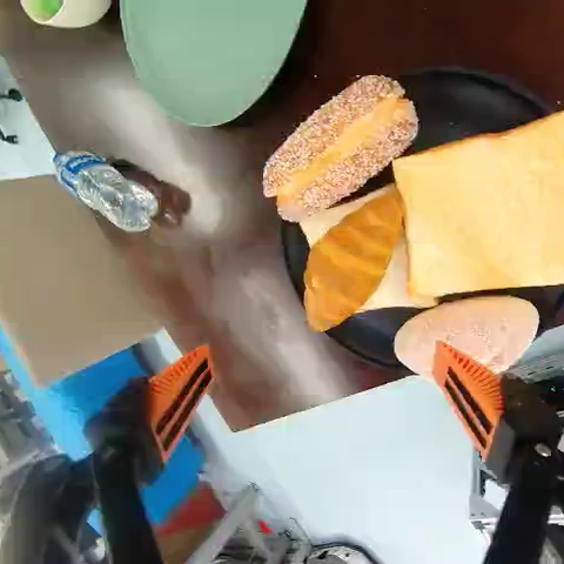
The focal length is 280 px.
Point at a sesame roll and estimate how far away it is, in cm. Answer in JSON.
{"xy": [340, 147], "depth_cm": 19.7}
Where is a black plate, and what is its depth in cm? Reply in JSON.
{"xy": [441, 106], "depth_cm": 20.8}
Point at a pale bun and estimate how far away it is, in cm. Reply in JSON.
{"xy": [469, 329], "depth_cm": 19.7}
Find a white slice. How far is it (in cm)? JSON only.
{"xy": [393, 282], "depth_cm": 25.0}
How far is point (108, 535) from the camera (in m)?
0.080
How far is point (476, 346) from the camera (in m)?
0.197
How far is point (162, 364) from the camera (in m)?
1.859
